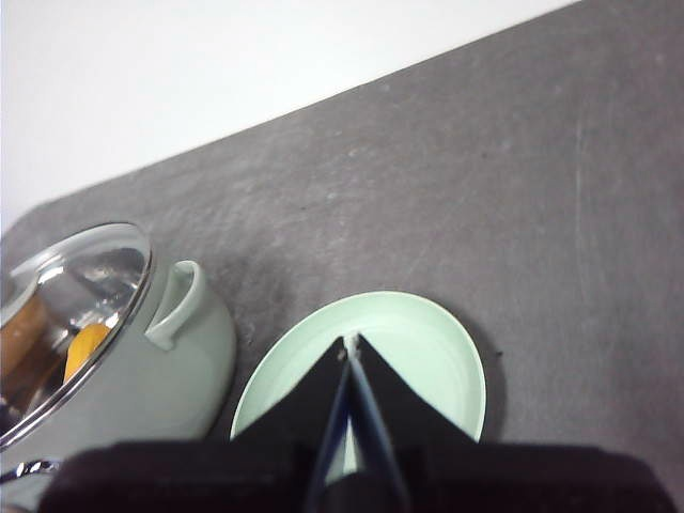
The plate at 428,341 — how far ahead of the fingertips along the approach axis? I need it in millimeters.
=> 208 mm
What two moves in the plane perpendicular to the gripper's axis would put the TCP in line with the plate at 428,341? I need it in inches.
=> 2.4 in right; 4.9 in down
